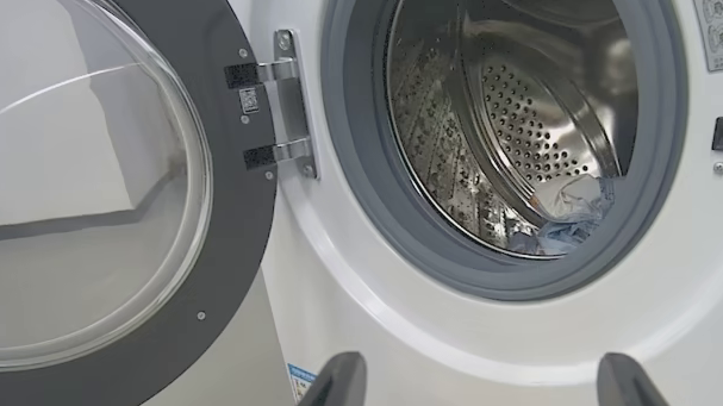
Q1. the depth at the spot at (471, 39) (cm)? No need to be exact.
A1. 81 cm.

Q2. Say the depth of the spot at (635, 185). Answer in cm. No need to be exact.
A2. 40 cm.

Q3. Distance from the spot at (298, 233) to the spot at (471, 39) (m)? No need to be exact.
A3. 0.37 m.

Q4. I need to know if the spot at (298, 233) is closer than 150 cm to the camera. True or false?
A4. True.

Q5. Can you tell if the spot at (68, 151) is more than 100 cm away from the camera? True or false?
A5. False.

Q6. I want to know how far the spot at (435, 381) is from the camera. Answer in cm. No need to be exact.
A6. 58 cm.

